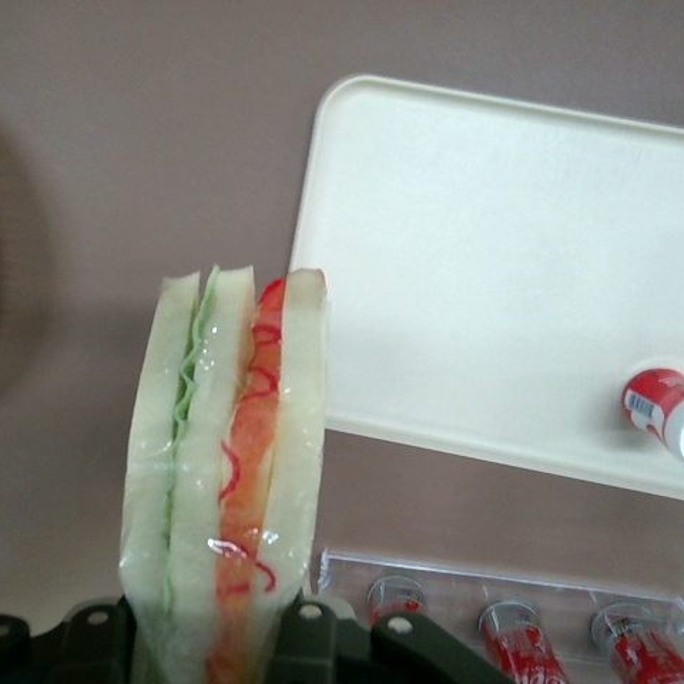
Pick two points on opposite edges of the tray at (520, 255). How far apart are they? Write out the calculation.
Actual span: about 27.1 cm
Opposite edges: (502, 462), (563, 110)
Span in the image = sqrt((563 - 502)^2 + (462 - 110)^2) = 357 px
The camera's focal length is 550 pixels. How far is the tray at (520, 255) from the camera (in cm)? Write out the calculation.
Depth = focal length * actual span / span in the image = 550 * 27.1 / 357 = 41.8 cm
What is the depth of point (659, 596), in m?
0.46
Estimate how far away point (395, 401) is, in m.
0.45
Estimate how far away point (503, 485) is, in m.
0.46
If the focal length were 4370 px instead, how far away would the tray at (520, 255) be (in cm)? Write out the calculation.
Depth = focal length * actual span / span in the image = 4370 * 27.1 / 357 = 331.7 cm
